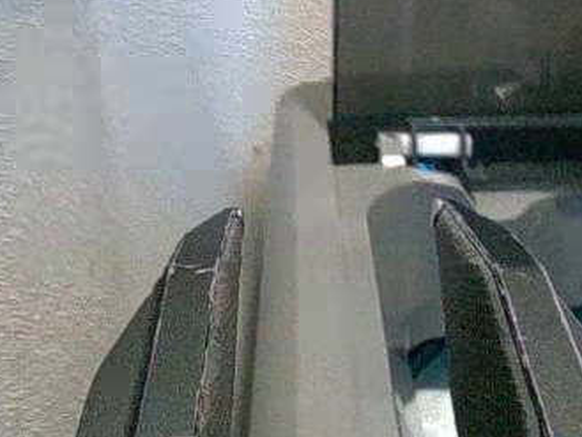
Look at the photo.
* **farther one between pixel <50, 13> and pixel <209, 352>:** Pixel <50, 13>
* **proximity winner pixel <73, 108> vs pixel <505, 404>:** Pixel <505, 404>
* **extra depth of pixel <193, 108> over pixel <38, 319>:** 174 mm
